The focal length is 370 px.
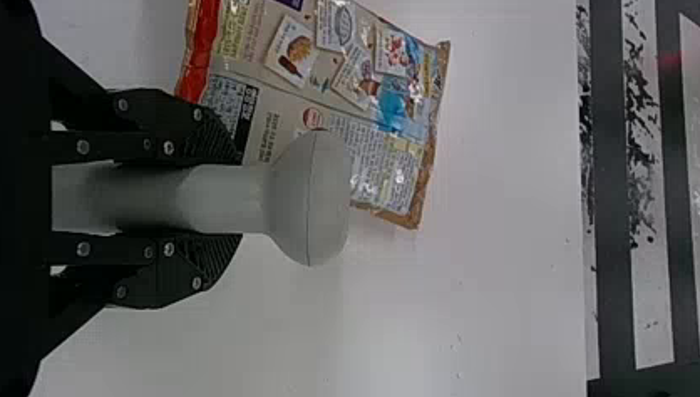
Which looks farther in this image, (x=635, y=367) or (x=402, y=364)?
(x=635, y=367)

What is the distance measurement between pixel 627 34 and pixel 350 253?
8.521 feet

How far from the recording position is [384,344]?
1.055 feet

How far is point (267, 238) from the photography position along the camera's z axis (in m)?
0.28

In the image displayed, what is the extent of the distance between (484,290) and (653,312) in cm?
225.7

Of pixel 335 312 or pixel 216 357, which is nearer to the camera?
pixel 216 357

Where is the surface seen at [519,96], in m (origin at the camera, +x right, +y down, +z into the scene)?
(0.207, -0.124, 0.436)

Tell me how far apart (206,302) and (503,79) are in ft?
1.29

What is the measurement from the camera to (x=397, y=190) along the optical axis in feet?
0.97

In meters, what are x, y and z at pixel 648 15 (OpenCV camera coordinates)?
(1.869, -1.143, 2.220)

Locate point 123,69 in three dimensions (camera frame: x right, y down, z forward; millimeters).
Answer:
(-153, -87, 246)

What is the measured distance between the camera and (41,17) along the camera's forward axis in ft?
0.74

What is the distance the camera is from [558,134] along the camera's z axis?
46.4cm

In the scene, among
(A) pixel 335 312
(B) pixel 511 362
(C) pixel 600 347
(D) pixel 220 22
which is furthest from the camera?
(C) pixel 600 347

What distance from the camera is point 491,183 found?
1.315 feet

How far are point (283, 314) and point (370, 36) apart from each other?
0.22m

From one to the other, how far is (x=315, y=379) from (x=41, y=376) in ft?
0.57

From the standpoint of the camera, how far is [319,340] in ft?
0.96

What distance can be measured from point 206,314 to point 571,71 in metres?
0.54

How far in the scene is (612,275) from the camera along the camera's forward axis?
1.80 meters

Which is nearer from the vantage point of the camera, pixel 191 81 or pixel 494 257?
pixel 191 81

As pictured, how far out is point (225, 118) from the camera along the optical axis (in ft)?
0.76

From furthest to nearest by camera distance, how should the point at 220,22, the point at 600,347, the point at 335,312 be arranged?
the point at 600,347
the point at 335,312
the point at 220,22
